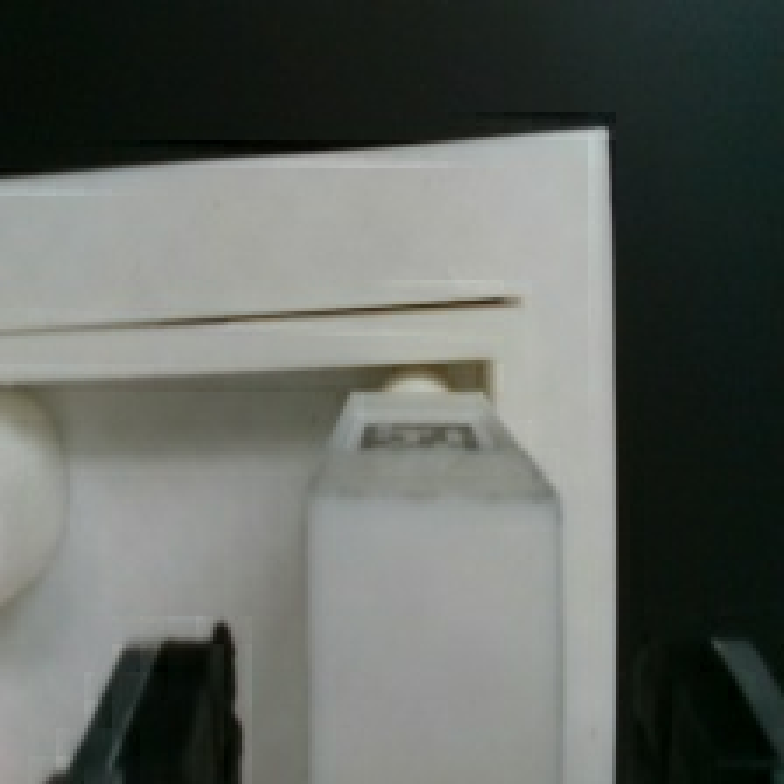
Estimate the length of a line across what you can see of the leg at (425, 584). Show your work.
Physical size ≈ 2.9 cm
Edges: (309, 584), (558, 584)
Size in pixels = 558 - 309 = 249 px
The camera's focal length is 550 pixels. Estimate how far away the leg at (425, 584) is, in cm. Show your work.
Distance from the camera = focal length · physical size / size in pixels = 550 · 2.9 / 249 = 6.4 cm
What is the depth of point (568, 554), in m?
0.13
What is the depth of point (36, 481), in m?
0.14
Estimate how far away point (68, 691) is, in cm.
15.9
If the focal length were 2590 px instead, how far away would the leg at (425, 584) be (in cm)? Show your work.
Distance from the camera = focal length · physical size / size in pixels = 2590 · 2.9 / 249 = 30.2 cm
